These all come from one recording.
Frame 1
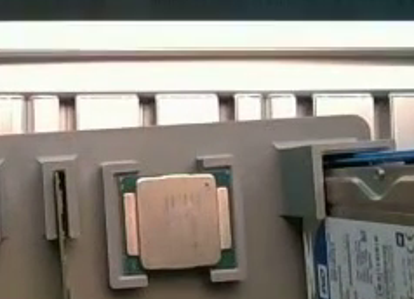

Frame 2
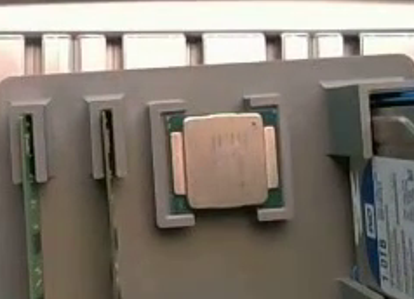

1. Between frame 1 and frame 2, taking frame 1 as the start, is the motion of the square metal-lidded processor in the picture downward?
no
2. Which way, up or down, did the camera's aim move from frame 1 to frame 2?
down
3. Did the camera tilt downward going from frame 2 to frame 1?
no
